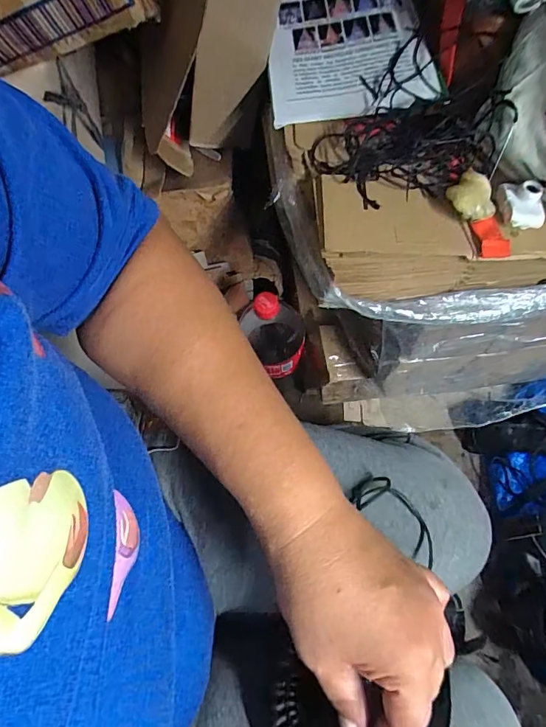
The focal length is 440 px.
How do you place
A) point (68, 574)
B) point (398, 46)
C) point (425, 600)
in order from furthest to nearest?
point (398, 46), point (425, 600), point (68, 574)

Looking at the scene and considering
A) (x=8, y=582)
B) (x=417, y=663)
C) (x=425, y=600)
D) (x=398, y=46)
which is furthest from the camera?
(x=398, y=46)

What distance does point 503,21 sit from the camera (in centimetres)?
36.8

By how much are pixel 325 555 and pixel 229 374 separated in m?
0.104

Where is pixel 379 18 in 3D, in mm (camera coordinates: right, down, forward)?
(106, -343, 441)

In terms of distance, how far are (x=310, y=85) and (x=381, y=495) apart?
1.244 feet

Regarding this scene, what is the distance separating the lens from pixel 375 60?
42.3 centimetres

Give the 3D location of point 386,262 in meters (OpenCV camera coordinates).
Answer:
(0.097, -0.086, 0.379)

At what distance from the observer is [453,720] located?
10.68 inches

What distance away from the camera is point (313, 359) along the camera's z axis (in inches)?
26.91

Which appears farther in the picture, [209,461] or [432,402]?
[432,402]

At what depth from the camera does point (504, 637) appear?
2.080ft

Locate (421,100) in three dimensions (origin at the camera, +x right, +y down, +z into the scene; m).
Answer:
(0.136, -0.240, 0.407)

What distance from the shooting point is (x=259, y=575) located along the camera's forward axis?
0.300m

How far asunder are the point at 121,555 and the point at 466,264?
342 mm

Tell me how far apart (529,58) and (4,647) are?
0.484m

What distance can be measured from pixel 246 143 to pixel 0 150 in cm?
39.2

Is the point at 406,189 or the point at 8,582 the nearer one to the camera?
the point at 8,582

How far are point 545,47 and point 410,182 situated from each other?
13.2 cm

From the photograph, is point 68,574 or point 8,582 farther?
point 68,574

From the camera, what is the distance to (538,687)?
2.094 ft

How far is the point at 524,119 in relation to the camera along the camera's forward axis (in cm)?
36.0

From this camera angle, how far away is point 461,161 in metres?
0.399
